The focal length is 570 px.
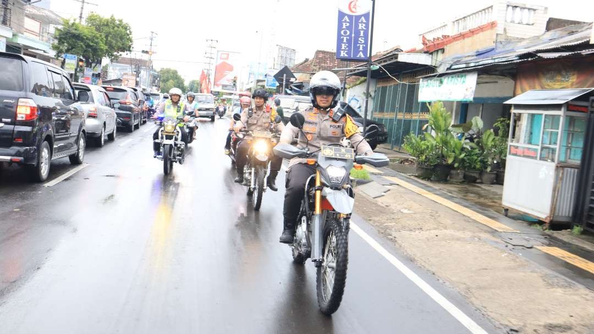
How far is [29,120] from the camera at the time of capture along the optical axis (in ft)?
27.9

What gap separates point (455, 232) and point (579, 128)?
264 centimetres

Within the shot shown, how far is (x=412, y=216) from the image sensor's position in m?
9.19

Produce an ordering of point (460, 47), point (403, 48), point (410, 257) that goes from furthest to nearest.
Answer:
1. point (403, 48)
2. point (460, 47)
3. point (410, 257)

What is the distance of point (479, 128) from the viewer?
14.3 metres

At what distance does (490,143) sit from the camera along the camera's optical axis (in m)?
13.5

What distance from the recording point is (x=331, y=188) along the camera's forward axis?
454 cm

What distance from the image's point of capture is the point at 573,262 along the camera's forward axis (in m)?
6.82

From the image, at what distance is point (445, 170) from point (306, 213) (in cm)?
918

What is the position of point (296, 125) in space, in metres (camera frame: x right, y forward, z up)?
(-0.01, 5.09, 0.37)

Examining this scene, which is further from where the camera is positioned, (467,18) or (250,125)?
(467,18)

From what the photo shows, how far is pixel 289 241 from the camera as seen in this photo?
547 cm

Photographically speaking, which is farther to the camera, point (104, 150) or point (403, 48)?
point (403, 48)

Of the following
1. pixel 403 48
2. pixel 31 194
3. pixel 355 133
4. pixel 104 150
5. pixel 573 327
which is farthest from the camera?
pixel 403 48

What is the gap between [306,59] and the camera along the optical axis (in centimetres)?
5125

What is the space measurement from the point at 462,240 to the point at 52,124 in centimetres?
678

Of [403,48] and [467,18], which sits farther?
[403,48]

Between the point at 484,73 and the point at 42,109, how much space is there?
9882 mm

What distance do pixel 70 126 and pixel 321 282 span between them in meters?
7.65

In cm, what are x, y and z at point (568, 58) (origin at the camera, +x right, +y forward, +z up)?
(493, 1030, 197)

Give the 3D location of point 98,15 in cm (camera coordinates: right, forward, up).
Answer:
(-1723, 4909, 1308)

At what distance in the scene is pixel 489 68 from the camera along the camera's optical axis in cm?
1262

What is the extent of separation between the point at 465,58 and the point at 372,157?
1283 cm
